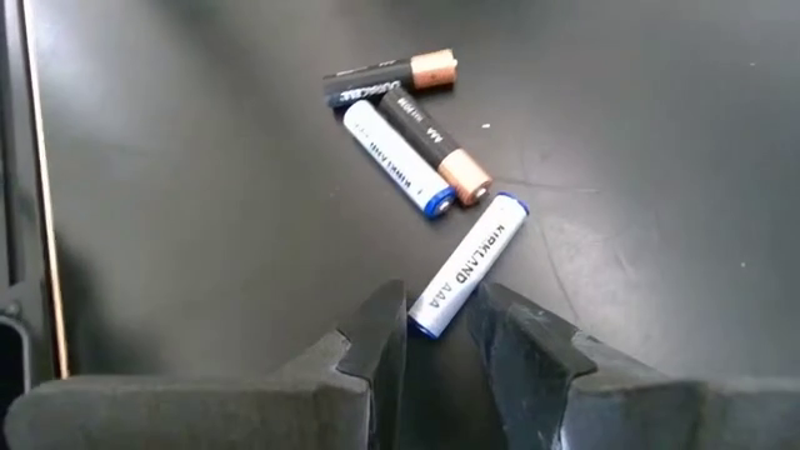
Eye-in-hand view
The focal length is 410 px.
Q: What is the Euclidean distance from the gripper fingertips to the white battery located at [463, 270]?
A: 0.015 m
